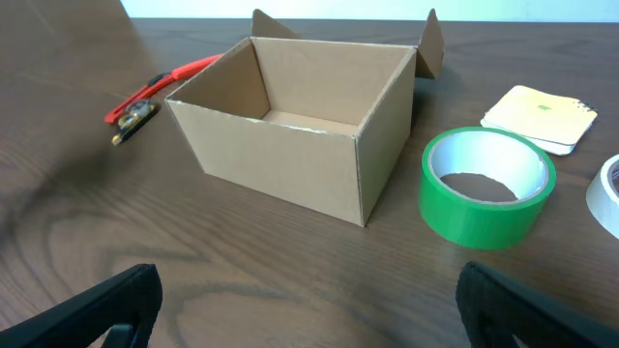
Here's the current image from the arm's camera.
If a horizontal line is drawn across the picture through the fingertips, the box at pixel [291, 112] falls above it.
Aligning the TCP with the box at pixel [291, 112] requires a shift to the left.
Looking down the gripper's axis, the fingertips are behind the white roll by 0.130 metres.
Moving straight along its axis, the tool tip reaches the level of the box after 0.326 metres.
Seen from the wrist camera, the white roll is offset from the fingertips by 0.216 metres to the right.
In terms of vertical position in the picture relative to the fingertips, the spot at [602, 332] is further down.
